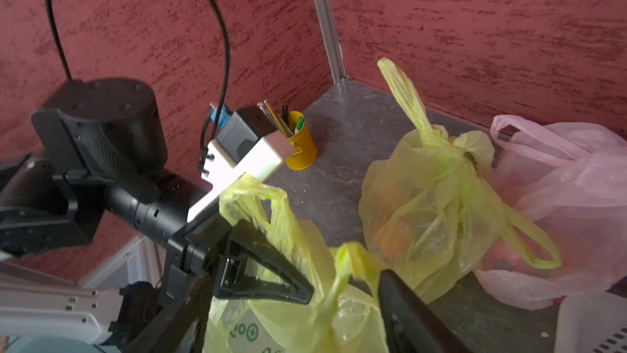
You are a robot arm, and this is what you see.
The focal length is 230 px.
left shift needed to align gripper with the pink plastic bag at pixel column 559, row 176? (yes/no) No.
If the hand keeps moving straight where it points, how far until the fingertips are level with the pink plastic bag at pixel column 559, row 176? About 0.177 m, forward only.
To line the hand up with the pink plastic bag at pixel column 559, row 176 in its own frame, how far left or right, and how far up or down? It's 0.318 m to the right and 0.059 m down in the gripper's frame.
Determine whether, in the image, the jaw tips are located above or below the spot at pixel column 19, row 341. The jaw tips appear above the spot at pixel column 19, row 341 in the image.
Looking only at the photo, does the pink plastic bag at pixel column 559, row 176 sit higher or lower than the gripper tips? The pink plastic bag at pixel column 559, row 176 is higher in the photo.
